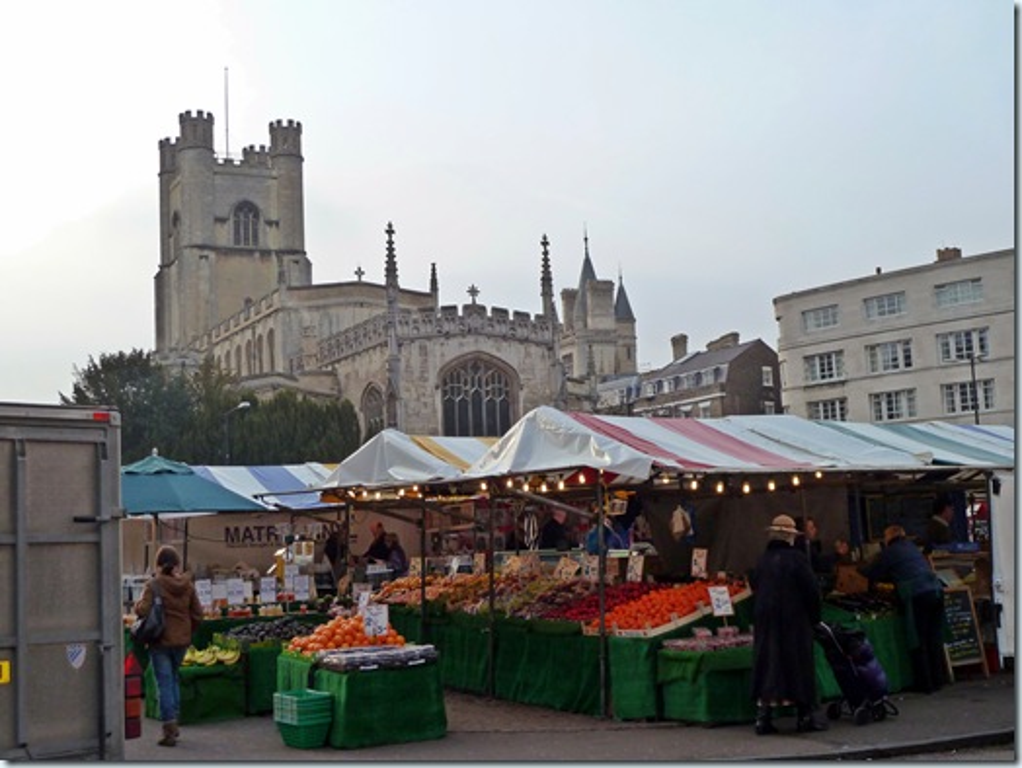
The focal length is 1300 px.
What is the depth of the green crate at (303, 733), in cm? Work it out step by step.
Edge pixels: (277, 729), (330, 727)
Real size: about 40.2 cm
Size in the image = sqrt((330 - 277)^2 + (729 - 727)^2) = 53 px
Distance from the camera = focal length * real size / size in the image = 1300 * 40.2 / 53 = 986.0 cm
